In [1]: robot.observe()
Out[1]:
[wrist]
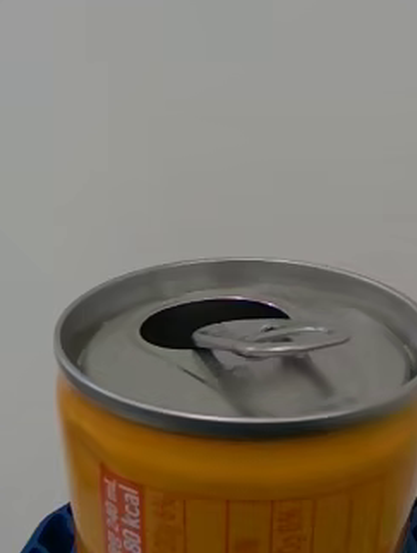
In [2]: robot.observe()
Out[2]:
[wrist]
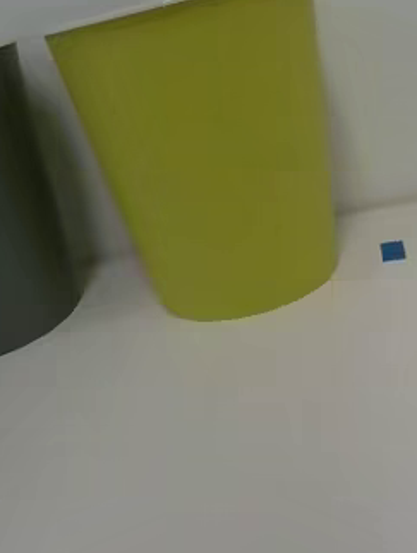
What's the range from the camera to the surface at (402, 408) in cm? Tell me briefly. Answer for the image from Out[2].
Depth: 36.6 cm.
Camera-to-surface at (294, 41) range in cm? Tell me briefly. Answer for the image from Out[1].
Close to 22.8 cm.
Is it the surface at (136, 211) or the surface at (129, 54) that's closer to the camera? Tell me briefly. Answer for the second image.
I'd say the surface at (129, 54).
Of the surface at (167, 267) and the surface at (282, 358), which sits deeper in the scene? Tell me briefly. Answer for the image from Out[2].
Looks like the surface at (167, 267).
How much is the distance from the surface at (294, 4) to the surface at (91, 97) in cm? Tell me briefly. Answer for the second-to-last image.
Somewhere around 8.4 cm.
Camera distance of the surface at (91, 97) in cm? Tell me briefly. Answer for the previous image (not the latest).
26.0 cm.
